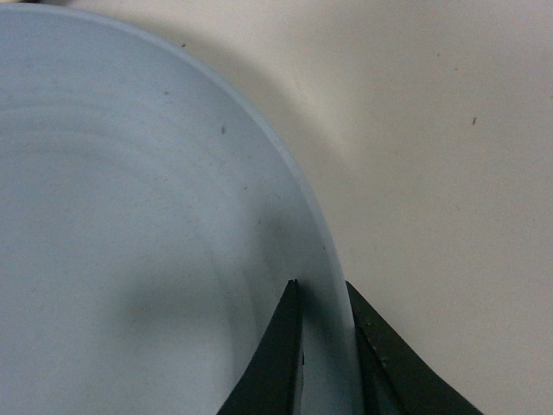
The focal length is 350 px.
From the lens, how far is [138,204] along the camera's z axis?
4.49 inches

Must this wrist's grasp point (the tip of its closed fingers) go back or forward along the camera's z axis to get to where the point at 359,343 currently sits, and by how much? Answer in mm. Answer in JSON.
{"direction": "back", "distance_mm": 24}

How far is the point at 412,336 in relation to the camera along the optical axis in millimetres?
111

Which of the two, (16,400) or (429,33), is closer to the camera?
(16,400)

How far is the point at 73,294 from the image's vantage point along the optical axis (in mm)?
109

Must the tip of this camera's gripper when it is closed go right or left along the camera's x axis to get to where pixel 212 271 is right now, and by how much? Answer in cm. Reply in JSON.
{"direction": "left", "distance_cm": 2.8}

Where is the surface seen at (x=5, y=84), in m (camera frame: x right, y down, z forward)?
(-0.093, -0.043, 0.116)

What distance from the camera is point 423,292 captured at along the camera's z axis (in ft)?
0.369

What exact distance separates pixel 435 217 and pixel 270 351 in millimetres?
76

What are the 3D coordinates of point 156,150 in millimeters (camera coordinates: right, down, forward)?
(-40, -20, 115)

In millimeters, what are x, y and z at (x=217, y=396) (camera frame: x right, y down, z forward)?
(-18, 56, 103)

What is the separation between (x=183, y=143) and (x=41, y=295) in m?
0.067

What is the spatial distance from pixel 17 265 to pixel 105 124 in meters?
0.054

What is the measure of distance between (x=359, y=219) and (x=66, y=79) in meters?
0.110

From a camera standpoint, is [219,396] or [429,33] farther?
[429,33]

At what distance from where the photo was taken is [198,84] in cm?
10.9

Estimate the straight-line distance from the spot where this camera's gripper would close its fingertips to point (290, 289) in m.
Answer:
0.015

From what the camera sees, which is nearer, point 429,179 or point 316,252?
point 316,252

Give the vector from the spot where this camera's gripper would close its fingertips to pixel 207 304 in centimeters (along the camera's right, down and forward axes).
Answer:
(-3.0, 0.7, 0.8)

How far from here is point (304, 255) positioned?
98 millimetres

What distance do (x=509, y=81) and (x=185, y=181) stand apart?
0.387 ft

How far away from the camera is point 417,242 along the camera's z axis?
0.115 m

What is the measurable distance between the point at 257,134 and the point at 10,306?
95 millimetres

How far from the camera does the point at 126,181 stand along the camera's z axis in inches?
4.54

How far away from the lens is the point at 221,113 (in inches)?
4.28
